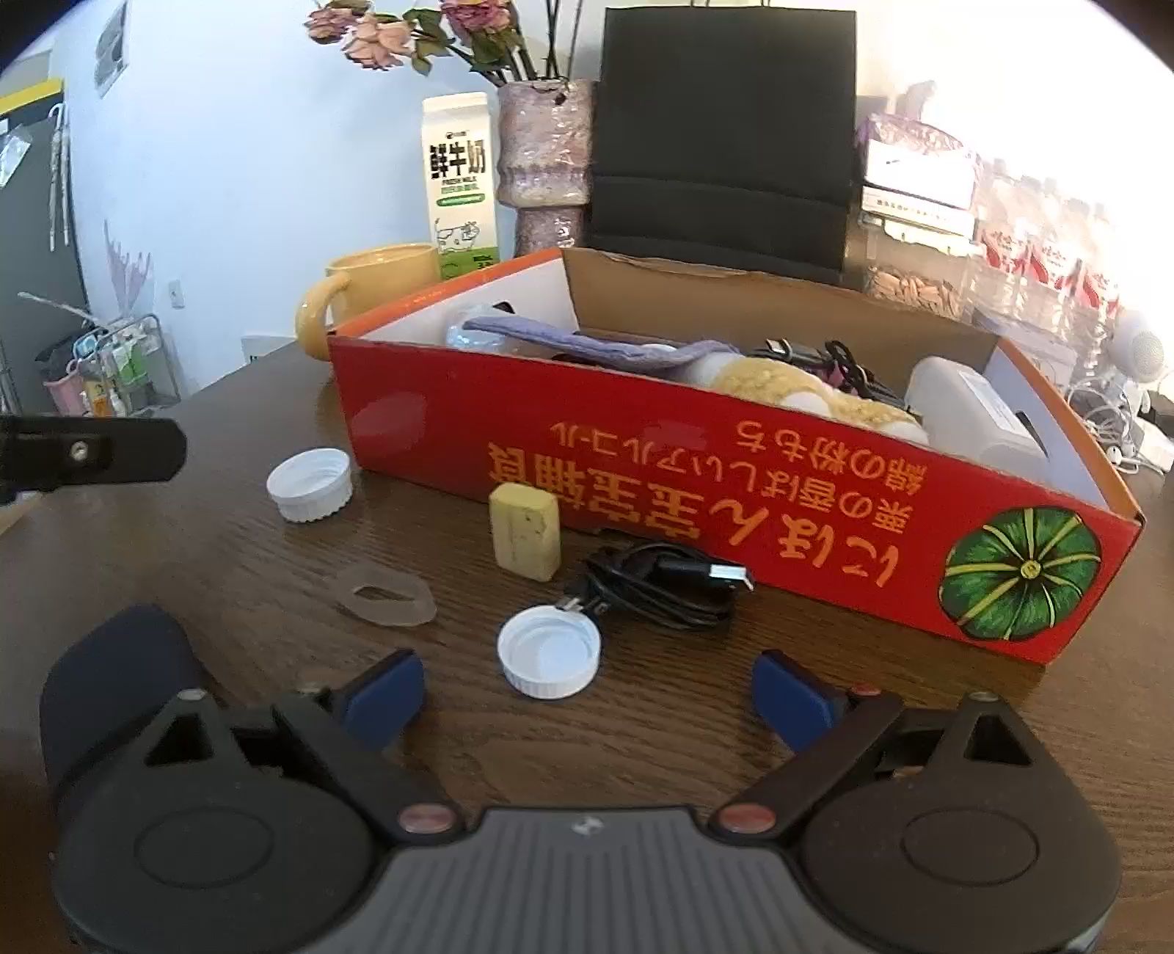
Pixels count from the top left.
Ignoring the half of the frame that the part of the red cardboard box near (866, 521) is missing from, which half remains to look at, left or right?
Right
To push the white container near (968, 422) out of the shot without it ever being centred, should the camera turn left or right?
Left
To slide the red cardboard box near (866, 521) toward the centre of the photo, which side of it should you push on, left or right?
Right
